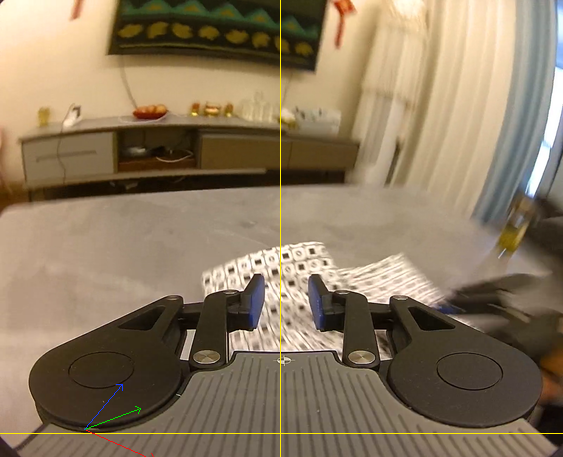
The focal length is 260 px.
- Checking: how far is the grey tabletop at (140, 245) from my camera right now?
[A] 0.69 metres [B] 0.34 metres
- B
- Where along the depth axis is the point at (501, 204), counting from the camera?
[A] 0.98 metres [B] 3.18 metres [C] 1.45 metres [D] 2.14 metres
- C
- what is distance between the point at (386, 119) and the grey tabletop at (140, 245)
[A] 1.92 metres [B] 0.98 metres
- A
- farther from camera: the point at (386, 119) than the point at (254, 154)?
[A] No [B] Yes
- B
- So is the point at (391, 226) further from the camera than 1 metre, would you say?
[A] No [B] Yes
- A
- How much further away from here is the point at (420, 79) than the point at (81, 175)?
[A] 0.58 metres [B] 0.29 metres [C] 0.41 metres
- A
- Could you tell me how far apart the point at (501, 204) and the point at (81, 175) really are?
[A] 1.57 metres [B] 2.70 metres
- B
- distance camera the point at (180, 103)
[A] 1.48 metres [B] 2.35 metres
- A
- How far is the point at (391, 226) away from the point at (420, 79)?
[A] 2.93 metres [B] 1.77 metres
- B
